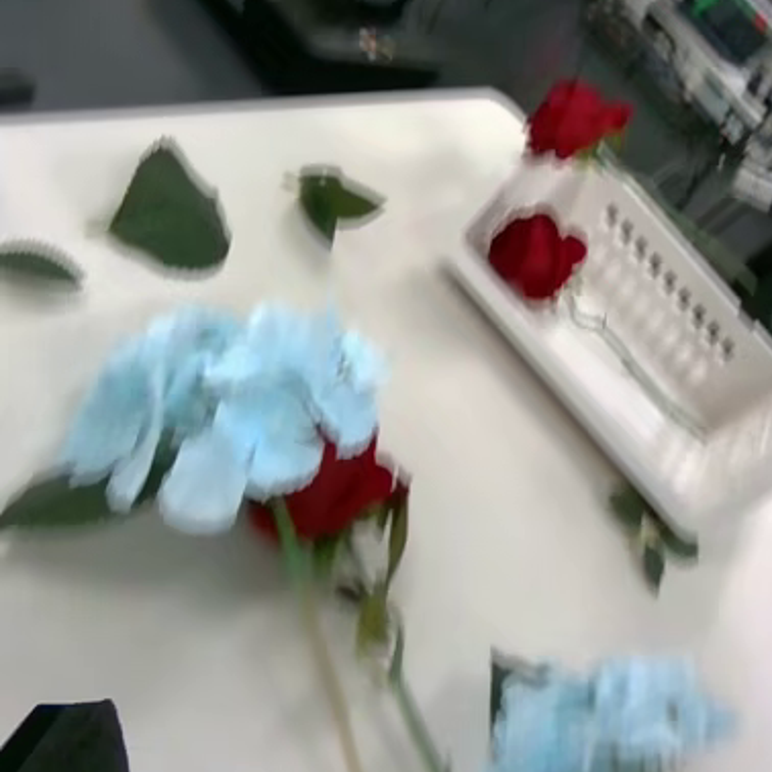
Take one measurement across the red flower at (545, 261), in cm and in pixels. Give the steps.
Actual span ≈ 7.8 cm
Opposite edges: (505, 227), (567, 280)
Apparent span = √((567 - 505)² + (280 - 227)²) = 82 px
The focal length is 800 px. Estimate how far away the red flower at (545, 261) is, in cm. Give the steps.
Distance = focal length · actual span / apparent span = 800 · 7.8 / 82 = 76.1 cm
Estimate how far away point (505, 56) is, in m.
3.58
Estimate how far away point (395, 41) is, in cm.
252.2
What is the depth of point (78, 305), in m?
0.46
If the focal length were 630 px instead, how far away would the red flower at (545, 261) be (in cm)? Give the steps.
Distance = focal length · actual span / apparent span = 630 · 7.8 / 82 = 59.9 cm
